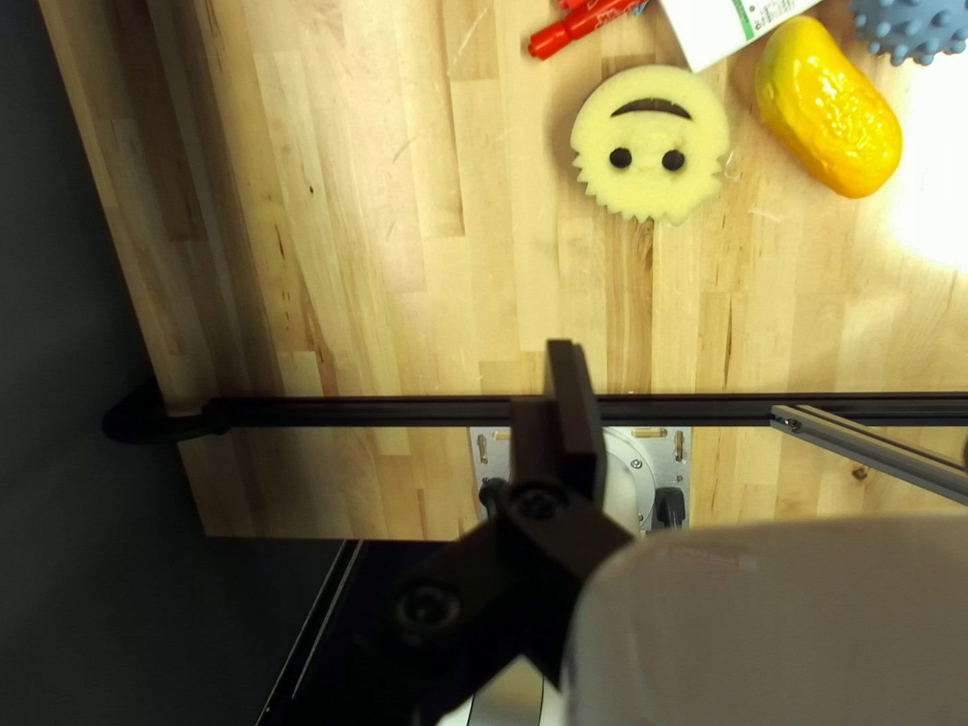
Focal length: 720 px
In a swap of the black rail at (x=385, y=411) and the shiny yellow mango at (x=831, y=114), is the black rail at (x=385, y=411)'s trip across the image toward the right or left?
right

From the viewpoint of someone standing in front of the camera but facing toward the lens, on which side, right or left, does the smiley sponge at (x=654, y=142) sit relative to the black rail at (x=385, y=411)?
left

To get the shiny yellow mango at (x=831, y=114) more centred, should the arm rotate the camera a bit left?
no

